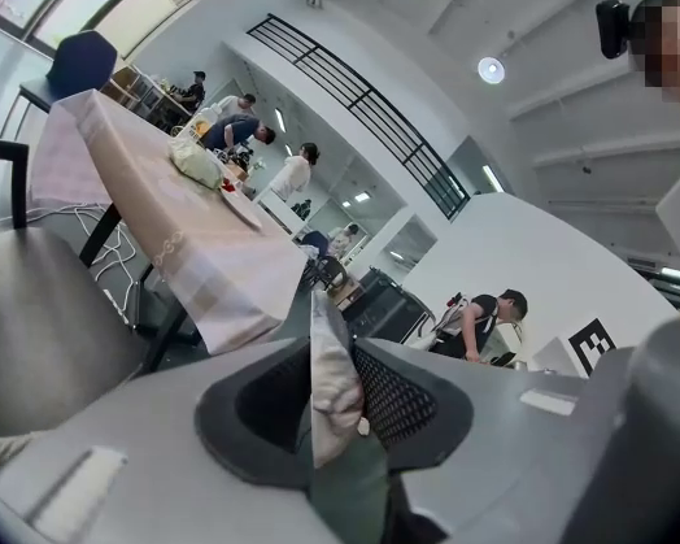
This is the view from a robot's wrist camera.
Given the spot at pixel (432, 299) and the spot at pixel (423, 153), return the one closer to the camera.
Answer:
spot at pixel (432, 299)
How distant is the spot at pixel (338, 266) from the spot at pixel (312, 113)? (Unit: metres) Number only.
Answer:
2.85
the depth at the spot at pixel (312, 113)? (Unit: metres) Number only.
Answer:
2.86
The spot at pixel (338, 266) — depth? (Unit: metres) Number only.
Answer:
3.20
